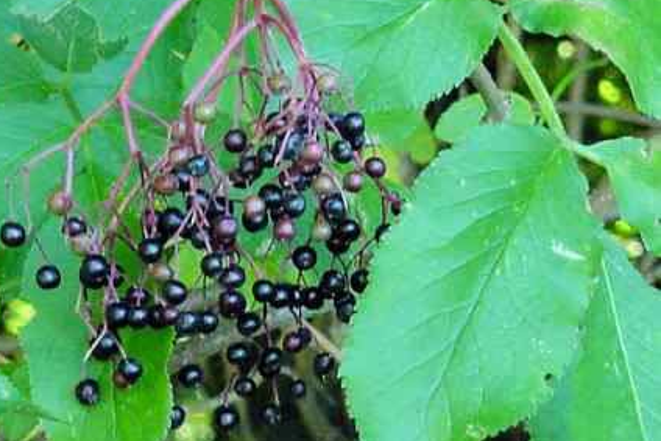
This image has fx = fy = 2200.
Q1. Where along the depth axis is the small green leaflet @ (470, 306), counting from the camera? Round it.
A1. 53 cm

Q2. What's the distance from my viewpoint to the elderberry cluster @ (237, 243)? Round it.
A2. 56 cm

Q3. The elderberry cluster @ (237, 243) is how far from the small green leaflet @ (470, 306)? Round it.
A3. 7 cm

